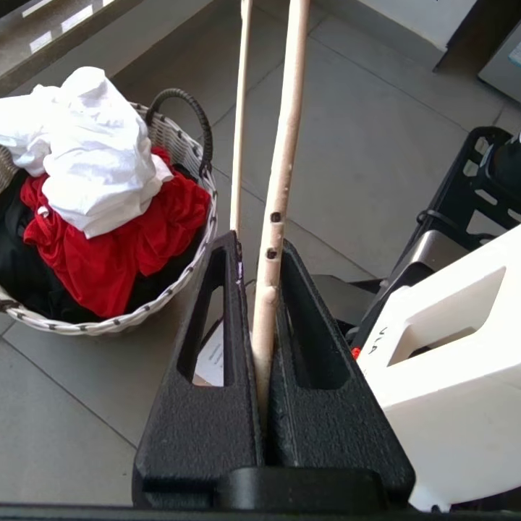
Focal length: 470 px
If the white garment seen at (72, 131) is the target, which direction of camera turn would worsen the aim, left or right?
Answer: right
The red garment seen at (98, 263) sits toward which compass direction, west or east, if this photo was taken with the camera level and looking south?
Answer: east
